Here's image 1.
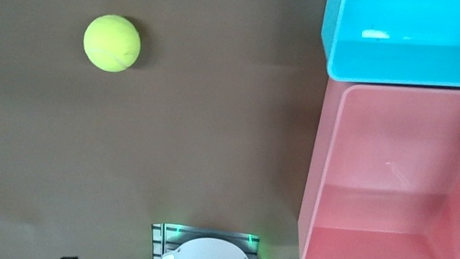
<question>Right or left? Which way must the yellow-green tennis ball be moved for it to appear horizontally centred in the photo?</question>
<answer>right</answer>
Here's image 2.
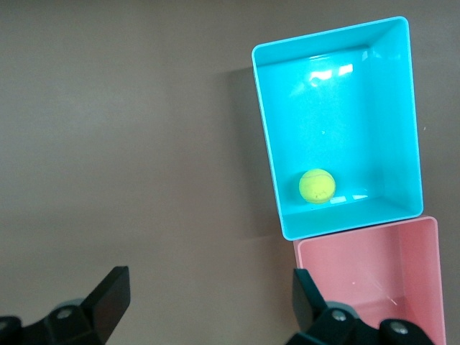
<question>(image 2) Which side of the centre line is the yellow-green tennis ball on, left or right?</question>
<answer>right</answer>
